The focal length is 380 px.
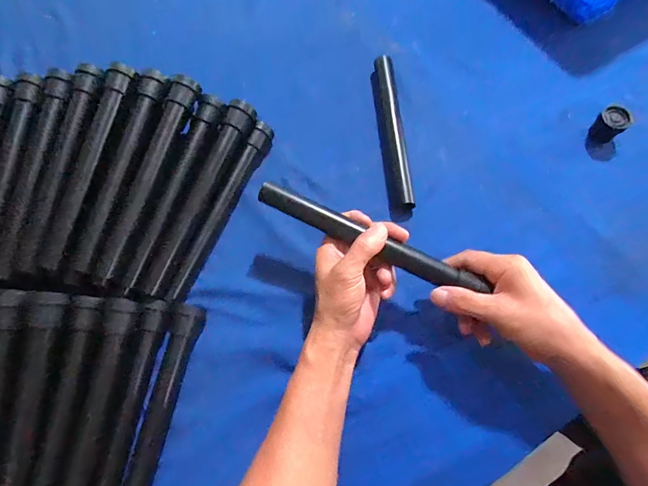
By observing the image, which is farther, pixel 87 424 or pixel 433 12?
pixel 433 12

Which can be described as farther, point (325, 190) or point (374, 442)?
point (325, 190)

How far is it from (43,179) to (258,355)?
310 mm

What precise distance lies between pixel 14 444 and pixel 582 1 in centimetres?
82.4

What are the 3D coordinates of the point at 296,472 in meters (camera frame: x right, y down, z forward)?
(-0.024, 0.198, 0.324)

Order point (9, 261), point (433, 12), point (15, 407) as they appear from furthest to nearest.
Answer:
point (433, 12) > point (9, 261) > point (15, 407)

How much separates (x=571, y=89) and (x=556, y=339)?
1.069ft

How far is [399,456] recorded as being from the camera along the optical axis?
0.39 meters

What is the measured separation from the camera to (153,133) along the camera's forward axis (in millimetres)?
439

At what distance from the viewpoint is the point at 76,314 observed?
0.38 m

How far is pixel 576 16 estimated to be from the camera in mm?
521

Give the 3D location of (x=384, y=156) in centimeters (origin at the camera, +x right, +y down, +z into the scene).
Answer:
(7.7, -11.0, 48.2)

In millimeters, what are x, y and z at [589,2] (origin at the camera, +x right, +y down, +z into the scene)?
(347, -316, 500)

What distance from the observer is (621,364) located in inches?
12.31

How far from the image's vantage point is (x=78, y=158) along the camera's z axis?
42.7 cm

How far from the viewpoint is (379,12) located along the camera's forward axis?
0.56 metres

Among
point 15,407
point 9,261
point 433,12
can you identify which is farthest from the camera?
point 433,12

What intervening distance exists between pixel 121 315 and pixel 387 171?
343 mm

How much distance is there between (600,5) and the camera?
501mm

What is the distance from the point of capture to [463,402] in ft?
1.27

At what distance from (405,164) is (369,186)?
5.3 cm

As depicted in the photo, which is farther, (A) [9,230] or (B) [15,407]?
(A) [9,230]

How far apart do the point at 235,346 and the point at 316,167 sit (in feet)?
0.82
